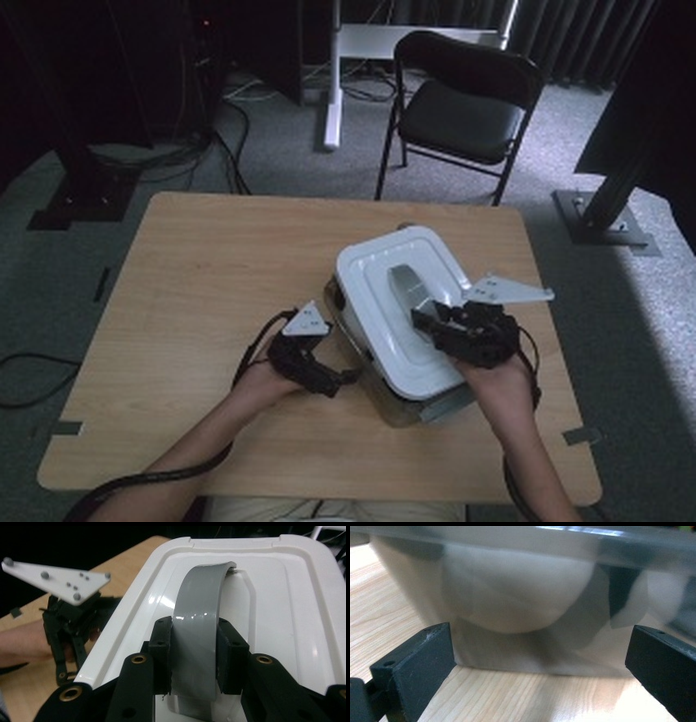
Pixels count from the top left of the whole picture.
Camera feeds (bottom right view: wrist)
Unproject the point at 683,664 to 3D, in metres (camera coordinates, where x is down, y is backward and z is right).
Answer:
(0.015, -0.064, 0.059)

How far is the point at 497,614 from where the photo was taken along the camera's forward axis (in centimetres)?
10.7

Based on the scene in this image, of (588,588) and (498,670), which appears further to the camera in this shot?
(498,670)

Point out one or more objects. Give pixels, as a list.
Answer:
- clear box (513, 587)

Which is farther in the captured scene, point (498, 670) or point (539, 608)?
point (498, 670)

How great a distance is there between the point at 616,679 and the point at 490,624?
0.430 feet

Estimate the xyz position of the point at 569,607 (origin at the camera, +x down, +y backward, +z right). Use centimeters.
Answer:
(-0.9, -10.2, 2.7)

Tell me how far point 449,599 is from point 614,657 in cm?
11.7

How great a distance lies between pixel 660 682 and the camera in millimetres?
73

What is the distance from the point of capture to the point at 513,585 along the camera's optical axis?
9.1 cm

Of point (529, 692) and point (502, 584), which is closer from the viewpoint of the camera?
point (502, 584)

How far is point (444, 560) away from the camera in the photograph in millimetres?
79

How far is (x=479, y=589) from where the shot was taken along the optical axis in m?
0.09

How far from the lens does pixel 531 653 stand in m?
0.14

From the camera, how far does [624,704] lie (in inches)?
5.96

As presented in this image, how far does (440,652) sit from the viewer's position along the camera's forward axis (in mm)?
78

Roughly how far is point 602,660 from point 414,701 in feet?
0.39

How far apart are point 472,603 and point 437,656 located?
0.04 meters
